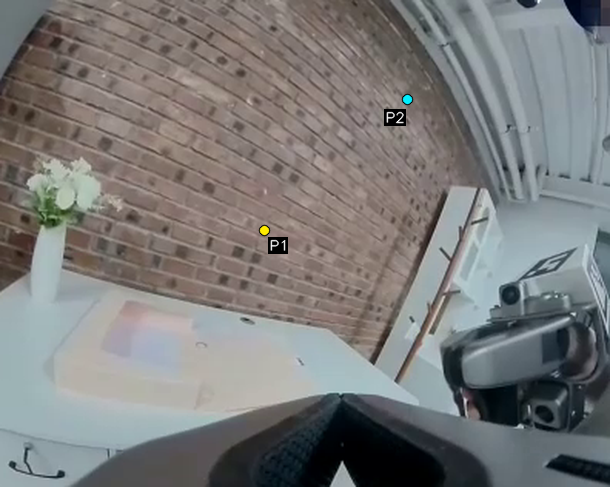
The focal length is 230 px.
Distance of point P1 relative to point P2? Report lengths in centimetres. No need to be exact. 112
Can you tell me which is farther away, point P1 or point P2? point P2
